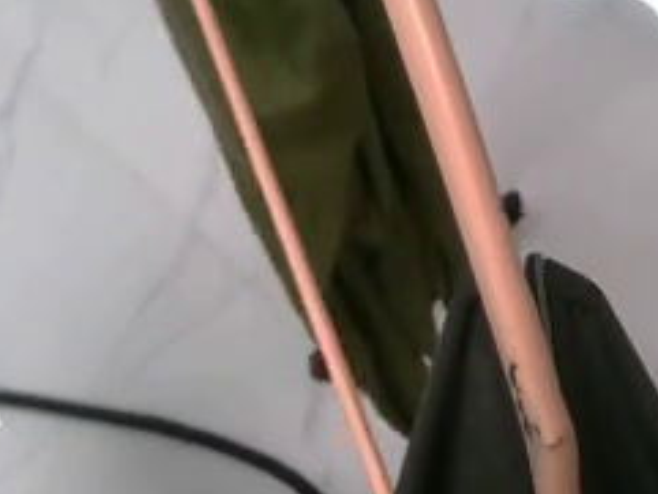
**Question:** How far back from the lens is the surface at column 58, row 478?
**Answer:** 1211 millimetres.

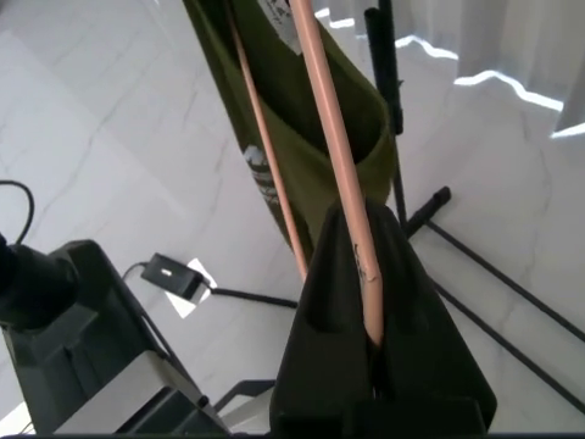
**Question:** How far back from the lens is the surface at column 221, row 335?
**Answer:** 1228 millimetres.

